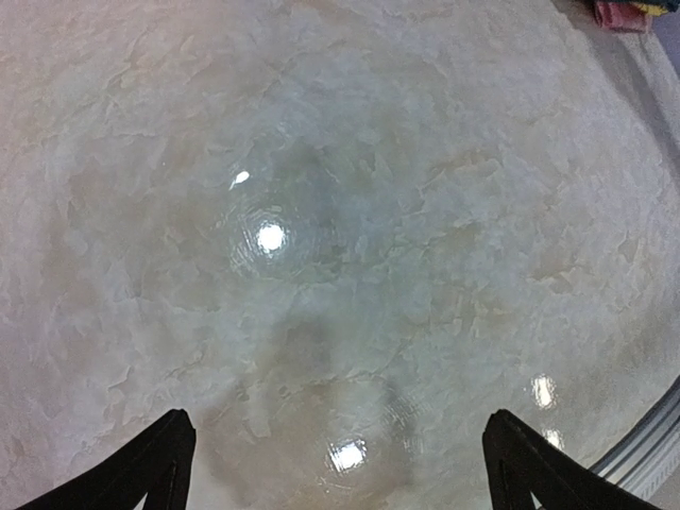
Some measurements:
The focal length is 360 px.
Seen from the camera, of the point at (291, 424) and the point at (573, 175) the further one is the point at (573, 175).
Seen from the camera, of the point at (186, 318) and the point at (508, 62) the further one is the point at (508, 62).
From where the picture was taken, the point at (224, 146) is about 23.7 centimeters away.
